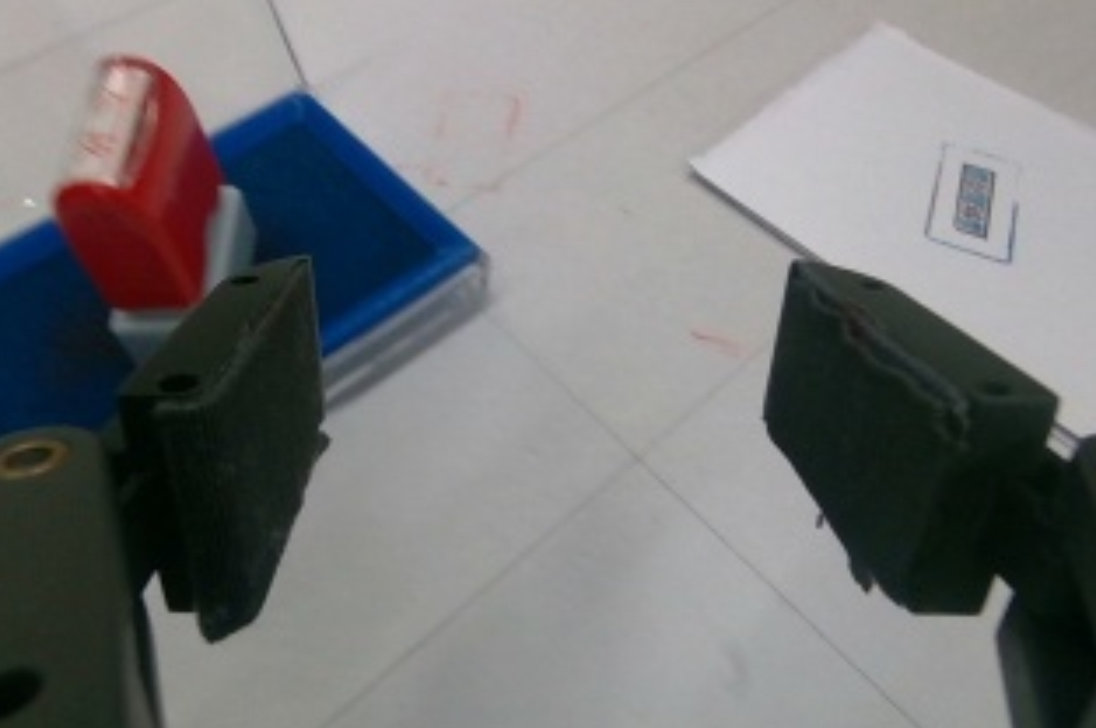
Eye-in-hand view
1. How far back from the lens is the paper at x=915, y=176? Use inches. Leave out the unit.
9.1
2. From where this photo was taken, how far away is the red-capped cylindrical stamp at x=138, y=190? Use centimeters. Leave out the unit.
14.7
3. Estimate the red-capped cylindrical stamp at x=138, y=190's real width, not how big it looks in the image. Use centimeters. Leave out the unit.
3.3
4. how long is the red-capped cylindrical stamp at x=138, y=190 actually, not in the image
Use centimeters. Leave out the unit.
5.0
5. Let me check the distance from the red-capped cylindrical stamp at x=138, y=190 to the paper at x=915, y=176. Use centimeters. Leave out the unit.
21.6
